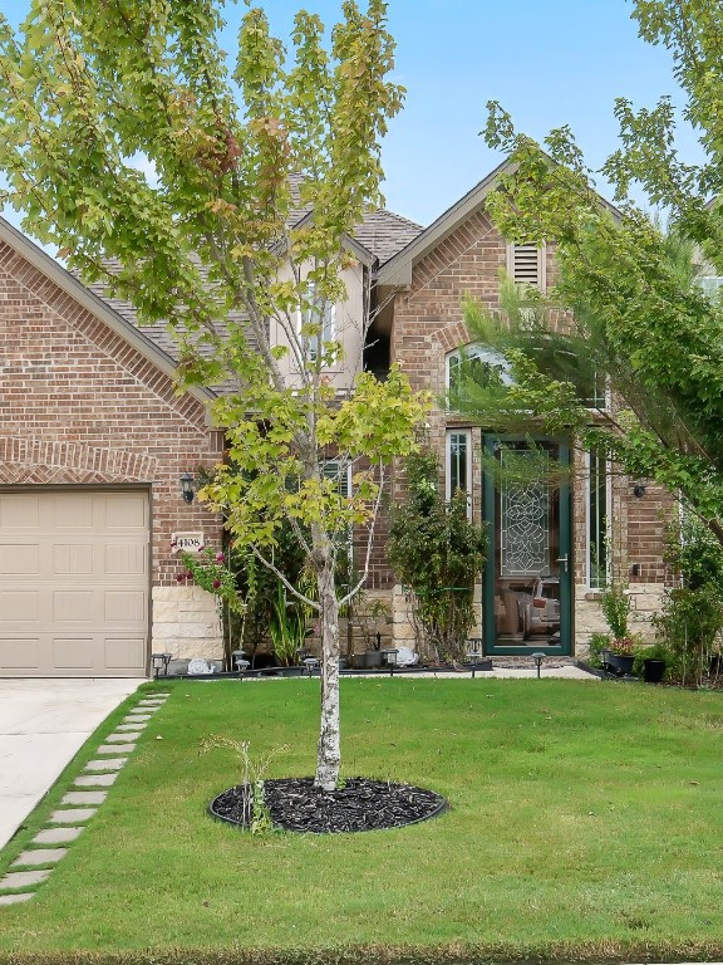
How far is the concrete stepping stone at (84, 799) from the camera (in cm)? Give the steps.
Opposite edges: (62, 797), (105, 798)
Actual span ≈ 27.2 cm
Span in the image = √((105 − 62)² + (798 − 797)²) = 43 px
Focal length ≈ 1150 px
Distance = focal length × actual span ÷ span in the image = 1150 × 27.2 ÷ 43 = 727.4 cm
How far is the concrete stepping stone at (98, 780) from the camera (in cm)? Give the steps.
Opposite edges: (73, 781), (115, 780)
Actual span ≈ 28.8 cm
Span in the image = √((115 − 73)² + (781 − 780)²) = 42 px
Distance = focal length × actual span ÷ span in the image = 1150 × 28.8 ÷ 42 = 788.6 cm
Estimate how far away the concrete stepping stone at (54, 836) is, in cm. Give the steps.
Opposite edges: (32, 837), (79, 835)
Actual span ≈ 26.4 cm
Span in the image = √((79 − 32)² + (837 − 835)²) = 47 px
Distance = focal length × actual span ÷ span in the image = 1150 × 26.4 ÷ 47 = 646.0 cm
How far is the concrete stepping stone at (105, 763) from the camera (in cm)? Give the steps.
Opposite edges: (84, 766), (125, 763)
Actual span ≈ 28.9 cm
Span in the image = √((125 − 84)² + (766 − 763)²) = 41 px
Distance = focal length × actual span ÷ span in the image = 1150 × 28.9 ÷ 41 = 810.6 cm
